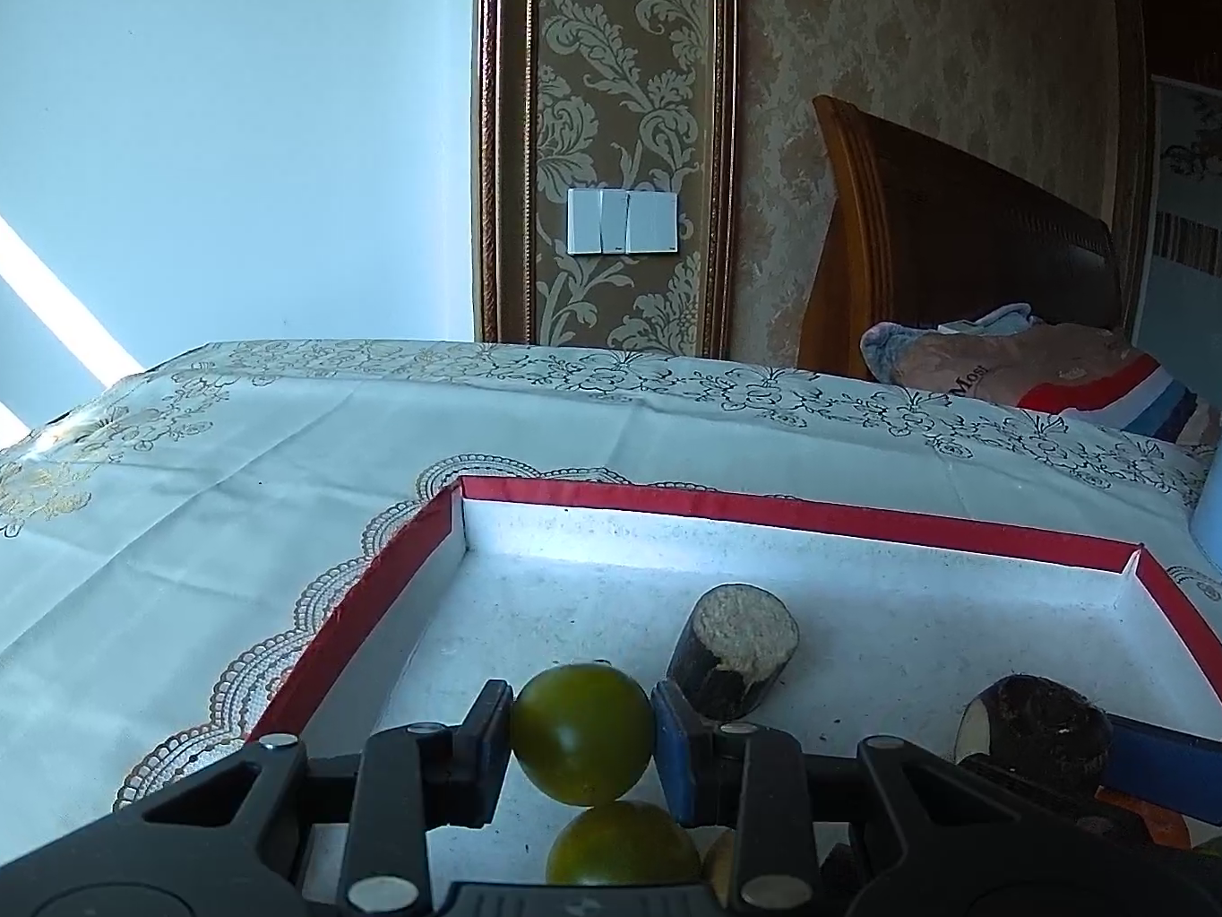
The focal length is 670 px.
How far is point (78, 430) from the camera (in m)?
0.427
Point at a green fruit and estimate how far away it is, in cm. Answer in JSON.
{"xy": [580, 722], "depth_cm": 13.6}
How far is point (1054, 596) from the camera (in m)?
0.245
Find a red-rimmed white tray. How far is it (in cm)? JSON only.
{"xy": [511, 575], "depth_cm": 26.6}
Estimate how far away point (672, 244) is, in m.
0.894
